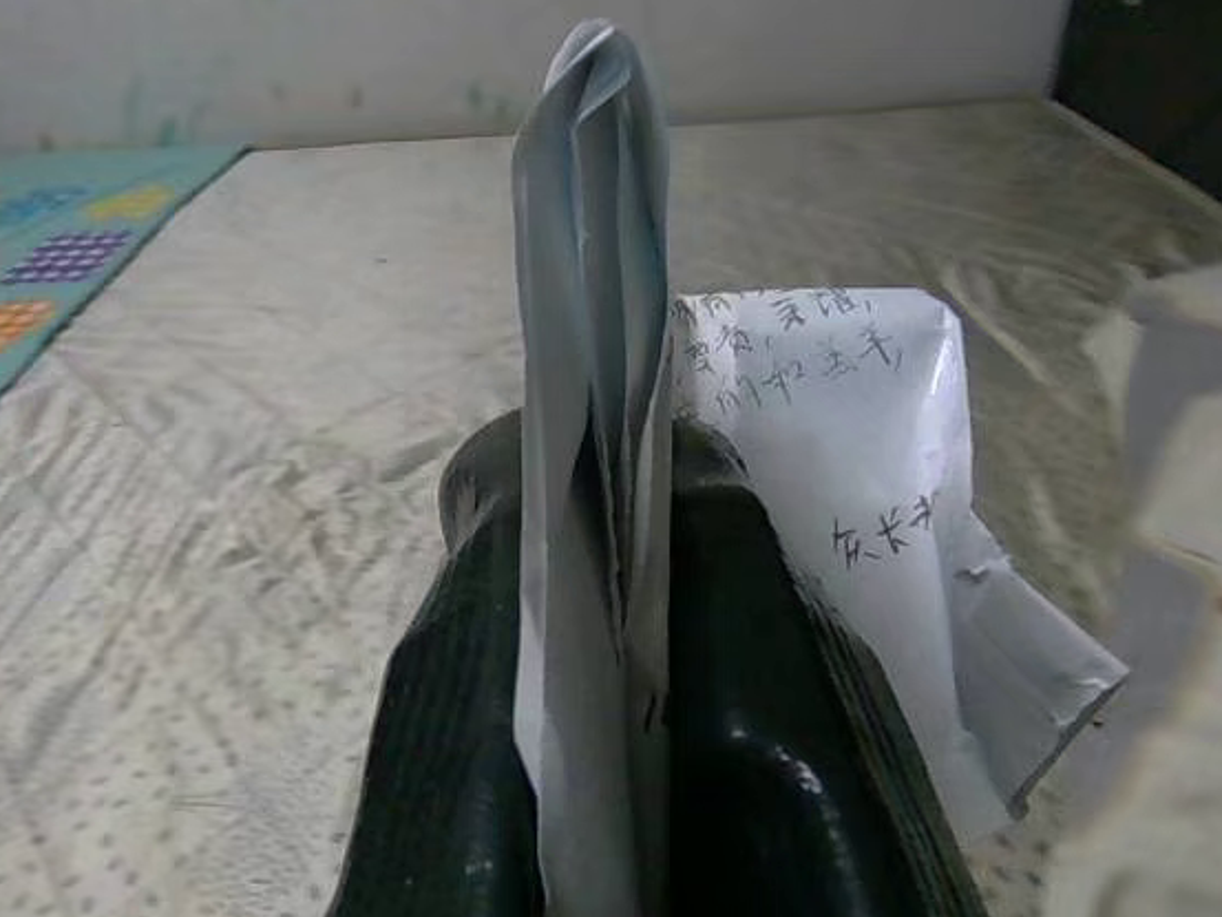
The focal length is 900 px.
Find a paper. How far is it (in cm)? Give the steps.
Location: (816, 469)
Endpoints: (772, 291), (1066, 745)
Apparent size = √((1066 − 772)² + (745 − 291)²) = 541 px
Physical size ≈ 6.5 cm
Distance from the camera = focal length × physical size / apparent size = 900 × 6.5 / 541 = 10.8 cm
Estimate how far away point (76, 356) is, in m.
0.909
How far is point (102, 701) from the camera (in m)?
0.541
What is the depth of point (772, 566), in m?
0.067
